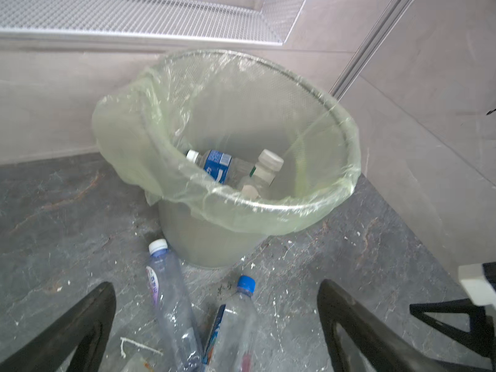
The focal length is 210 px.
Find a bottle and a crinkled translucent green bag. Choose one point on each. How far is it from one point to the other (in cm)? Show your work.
Bottle: at (171, 300), depth: about 33.4 cm
Crinkled translucent green bag: at (220, 99), depth: about 36.6 cm
Gap in the image plane: about 32.1 cm
Depth gap = 36.6 - 33.4 = 3.2 cm
Straight-line distance = sqrt(gap in the image plane^2 + depth gap^2) = sqrt(32.1^2 + 3.2^2) = 32.3 cm
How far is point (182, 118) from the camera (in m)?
0.342
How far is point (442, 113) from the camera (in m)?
0.535
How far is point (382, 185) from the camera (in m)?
0.686
